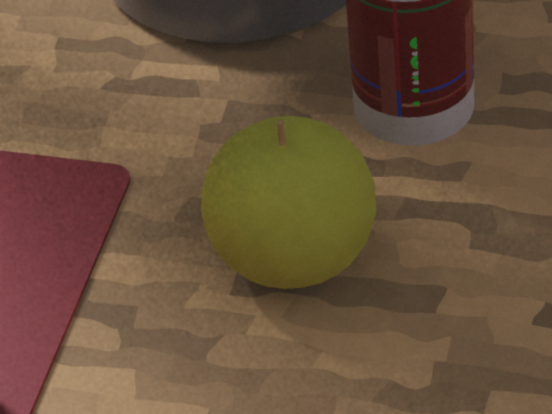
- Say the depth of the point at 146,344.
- 73.8cm.
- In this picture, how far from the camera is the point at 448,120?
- 79.8cm.
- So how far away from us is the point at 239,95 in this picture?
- 83.2cm.
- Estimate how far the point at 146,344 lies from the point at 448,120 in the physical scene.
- 15.4cm.
